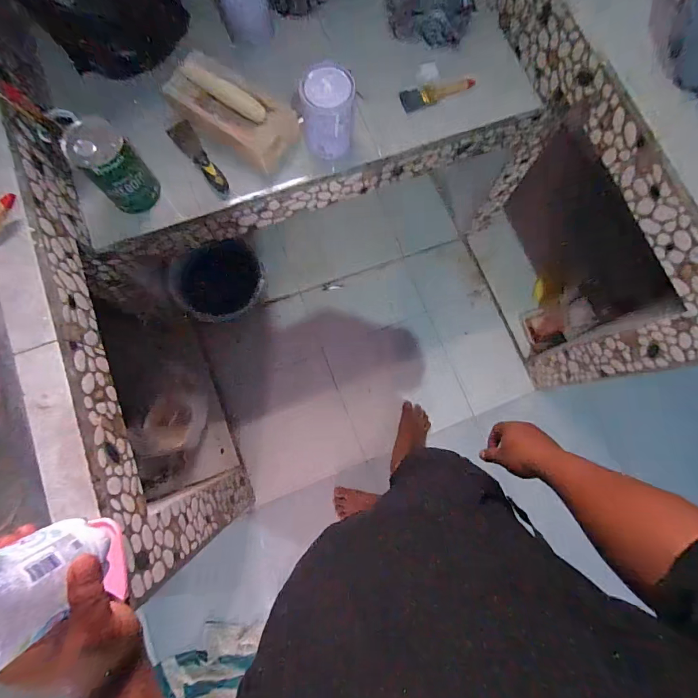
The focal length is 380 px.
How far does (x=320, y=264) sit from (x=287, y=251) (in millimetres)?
125

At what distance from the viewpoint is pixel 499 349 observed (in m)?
1.31

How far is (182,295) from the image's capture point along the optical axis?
3.308ft

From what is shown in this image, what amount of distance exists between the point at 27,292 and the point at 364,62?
2.572ft

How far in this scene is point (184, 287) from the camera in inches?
39.35

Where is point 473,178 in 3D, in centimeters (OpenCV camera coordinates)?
(39.6, -54.5, 120.2)

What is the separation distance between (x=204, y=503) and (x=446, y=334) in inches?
35.64

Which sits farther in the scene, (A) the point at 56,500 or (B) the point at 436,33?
(B) the point at 436,33

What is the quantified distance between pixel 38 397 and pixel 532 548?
67.0 centimetres

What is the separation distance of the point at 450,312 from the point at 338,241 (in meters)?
0.46

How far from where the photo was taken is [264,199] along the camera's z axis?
781 mm

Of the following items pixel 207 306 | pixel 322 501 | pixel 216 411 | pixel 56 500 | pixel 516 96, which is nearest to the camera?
pixel 56 500

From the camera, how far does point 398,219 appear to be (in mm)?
1336

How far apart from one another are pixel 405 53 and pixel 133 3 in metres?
0.57

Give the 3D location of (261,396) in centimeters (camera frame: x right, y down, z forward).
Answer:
(-29.4, 15.9, 126.3)

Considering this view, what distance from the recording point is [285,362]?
129.1 centimetres

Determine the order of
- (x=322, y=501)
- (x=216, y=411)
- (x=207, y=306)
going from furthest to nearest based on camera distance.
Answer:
(x=322, y=501) → (x=216, y=411) → (x=207, y=306)

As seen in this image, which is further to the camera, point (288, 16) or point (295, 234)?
point (295, 234)

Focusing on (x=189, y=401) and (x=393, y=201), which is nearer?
(x=189, y=401)

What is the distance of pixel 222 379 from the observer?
3.867 ft

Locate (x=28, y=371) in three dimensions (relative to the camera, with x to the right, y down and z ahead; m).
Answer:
(-0.455, 0.031, 0.535)

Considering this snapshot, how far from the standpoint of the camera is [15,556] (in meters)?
0.25

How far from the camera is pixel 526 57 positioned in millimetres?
813
